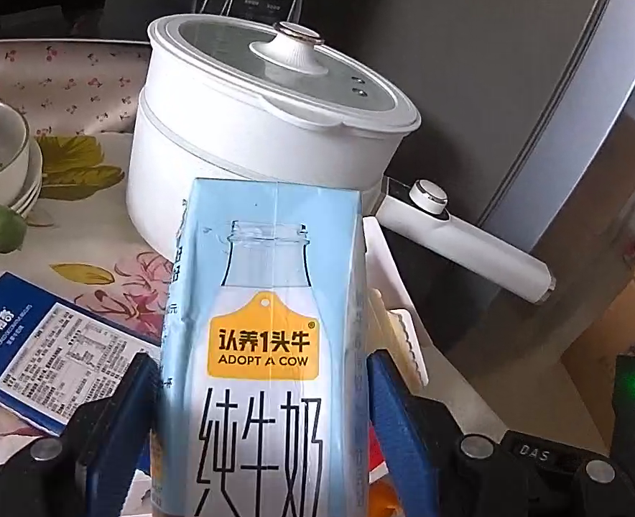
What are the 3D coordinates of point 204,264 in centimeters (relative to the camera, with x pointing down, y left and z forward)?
(0.2, 3.0, 11.4)

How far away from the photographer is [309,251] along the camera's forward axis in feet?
0.394

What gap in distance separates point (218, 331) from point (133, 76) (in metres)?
0.458

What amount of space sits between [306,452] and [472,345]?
54.5cm

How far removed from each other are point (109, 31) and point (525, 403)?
1006 mm

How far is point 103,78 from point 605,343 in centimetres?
116.7

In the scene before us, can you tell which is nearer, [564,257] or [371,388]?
[371,388]

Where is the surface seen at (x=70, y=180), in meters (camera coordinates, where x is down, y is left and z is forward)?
(-0.079, 0.246, 0.389)

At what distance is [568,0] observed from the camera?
353 millimetres

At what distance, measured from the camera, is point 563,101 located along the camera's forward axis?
0.388 meters

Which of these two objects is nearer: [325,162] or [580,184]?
[325,162]

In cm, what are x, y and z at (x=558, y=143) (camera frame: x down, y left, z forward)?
(-11.7, -25.5, 40.2)

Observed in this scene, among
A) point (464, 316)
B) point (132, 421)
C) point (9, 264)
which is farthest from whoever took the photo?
point (464, 316)

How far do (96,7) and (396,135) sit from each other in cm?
31.5

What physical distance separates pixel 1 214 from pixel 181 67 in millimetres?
157

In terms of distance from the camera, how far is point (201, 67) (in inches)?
10.05

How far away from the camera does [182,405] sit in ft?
0.325

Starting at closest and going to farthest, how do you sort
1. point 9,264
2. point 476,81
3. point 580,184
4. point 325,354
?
point 325,354 < point 9,264 < point 580,184 < point 476,81

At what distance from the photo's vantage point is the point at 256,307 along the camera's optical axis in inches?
4.39

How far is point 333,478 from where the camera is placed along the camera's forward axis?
9.8 centimetres

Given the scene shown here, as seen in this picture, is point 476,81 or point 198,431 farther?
point 476,81

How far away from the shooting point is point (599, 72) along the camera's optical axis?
348 millimetres

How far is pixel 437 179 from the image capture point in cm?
53.8
